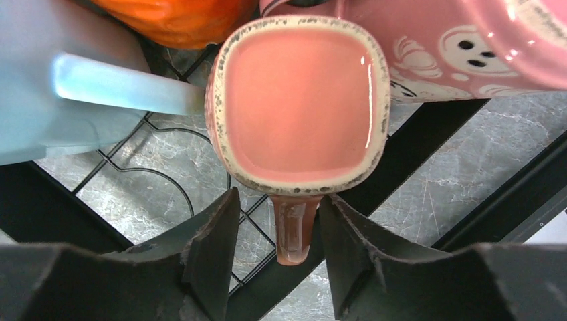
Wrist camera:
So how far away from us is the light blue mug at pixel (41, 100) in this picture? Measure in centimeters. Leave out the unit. 9.1
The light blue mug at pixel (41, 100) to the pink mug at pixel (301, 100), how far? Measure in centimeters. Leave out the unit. 8.3
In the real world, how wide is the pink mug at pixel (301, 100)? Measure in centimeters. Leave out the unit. 5.2
